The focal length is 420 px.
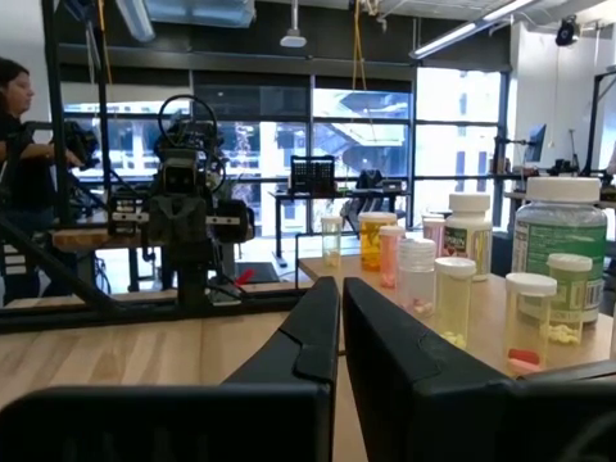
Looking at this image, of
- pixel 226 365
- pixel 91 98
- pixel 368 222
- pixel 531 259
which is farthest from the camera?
pixel 91 98

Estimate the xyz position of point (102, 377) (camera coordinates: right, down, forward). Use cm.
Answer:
(-26.4, 18.9, 53.3)

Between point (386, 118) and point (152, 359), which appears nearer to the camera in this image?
point (152, 359)

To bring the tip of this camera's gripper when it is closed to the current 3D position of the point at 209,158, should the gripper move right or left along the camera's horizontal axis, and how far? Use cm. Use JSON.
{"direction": "left", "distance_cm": 15.2}

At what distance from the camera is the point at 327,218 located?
498 mm

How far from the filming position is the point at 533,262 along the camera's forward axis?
12.48 inches

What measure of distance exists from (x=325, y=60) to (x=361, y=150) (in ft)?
3.596

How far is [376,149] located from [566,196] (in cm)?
477.0

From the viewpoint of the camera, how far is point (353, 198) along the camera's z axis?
469.6cm

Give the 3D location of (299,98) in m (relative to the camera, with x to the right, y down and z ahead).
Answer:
(-0.093, -1.512, 4.731)

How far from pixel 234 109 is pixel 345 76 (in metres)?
1.339

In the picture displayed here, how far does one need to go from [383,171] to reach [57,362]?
4662mm

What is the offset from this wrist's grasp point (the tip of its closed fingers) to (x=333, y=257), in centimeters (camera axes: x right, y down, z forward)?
(2.0, 1.4, 39.9)

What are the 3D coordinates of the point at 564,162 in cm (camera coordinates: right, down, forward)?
(220.3, -59.0, 355.0)

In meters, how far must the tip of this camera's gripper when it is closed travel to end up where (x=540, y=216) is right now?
0.261

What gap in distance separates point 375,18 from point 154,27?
2450 mm

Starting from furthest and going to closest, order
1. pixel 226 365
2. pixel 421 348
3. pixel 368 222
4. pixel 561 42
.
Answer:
pixel 561 42 > pixel 226 365 > pixel 368 222 > pixel 421 348

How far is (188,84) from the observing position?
4483mm

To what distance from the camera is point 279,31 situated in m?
4.578

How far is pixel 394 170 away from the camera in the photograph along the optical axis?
500.0 centimetres

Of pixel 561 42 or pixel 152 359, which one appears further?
pixel 561 42

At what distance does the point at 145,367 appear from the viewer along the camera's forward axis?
1.838 feet

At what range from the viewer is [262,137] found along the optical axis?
4.710 meters

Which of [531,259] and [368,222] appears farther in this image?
[368,222]

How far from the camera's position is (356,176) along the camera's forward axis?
492.7cm

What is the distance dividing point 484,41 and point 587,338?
549.0 cm

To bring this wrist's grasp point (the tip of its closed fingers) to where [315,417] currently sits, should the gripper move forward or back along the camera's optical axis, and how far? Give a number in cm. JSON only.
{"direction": "back", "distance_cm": 7.4}
